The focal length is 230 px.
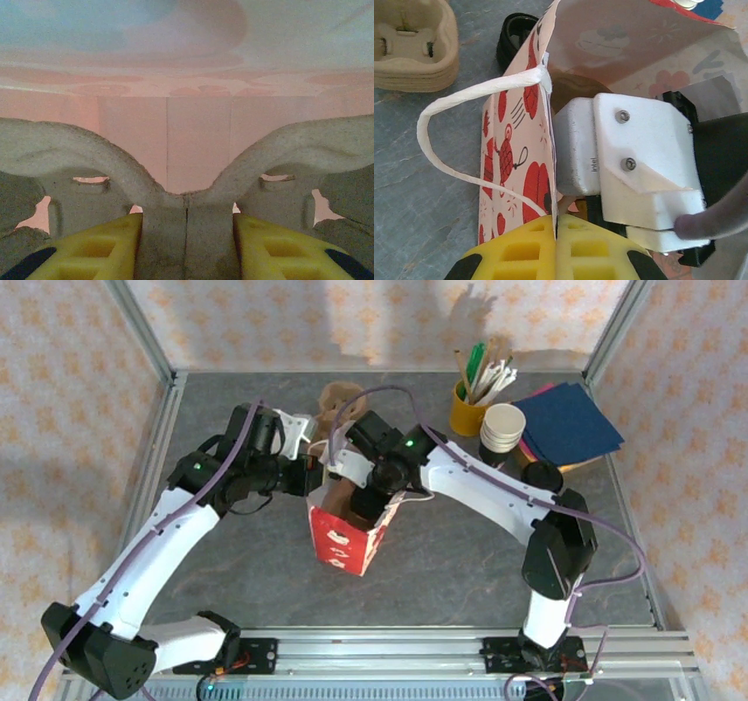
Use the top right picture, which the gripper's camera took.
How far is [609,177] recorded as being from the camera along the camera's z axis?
0.281 ft

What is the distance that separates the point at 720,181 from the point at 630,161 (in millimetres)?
63

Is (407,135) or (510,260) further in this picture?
(407,135)

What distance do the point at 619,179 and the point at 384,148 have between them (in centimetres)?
30.5

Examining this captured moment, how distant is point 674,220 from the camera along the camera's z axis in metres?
0.080

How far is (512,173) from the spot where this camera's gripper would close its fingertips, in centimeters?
6.3

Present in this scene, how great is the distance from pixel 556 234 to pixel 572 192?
0.084 feet

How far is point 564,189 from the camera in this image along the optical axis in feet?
0.327

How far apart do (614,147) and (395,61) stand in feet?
0.795

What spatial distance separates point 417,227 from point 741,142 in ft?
1.065

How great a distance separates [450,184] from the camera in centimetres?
30.0

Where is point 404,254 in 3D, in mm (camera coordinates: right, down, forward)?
(-179, 133, 265)

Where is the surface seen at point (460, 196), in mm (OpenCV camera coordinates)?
(-129, 73, 301)

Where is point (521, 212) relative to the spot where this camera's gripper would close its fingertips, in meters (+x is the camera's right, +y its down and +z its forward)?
(-0.023, 0.008, 0.043)

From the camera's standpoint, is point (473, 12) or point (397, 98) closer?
point (397, 98)

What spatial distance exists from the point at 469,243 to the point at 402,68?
0.219 meters

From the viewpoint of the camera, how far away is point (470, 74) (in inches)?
13.46

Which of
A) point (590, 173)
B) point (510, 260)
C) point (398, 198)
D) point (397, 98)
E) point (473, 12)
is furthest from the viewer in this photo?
point (473, 12)

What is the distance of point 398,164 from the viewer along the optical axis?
0.281 m

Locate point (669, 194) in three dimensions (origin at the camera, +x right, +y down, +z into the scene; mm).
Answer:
(40, 19, 82)

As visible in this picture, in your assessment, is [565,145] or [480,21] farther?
[480,21]

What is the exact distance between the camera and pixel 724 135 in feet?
0.385

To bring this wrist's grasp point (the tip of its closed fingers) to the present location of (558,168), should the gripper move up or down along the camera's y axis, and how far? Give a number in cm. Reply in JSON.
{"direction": "up", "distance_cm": 2.2}

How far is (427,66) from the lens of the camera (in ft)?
0.778

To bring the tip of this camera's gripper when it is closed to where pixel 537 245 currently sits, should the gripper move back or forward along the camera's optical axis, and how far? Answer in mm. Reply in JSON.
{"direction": "back", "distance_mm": 24}

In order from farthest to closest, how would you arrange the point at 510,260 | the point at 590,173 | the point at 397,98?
the point at 397,98
the point at 590,173
the point at 510,260

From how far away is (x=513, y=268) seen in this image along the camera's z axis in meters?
0.059
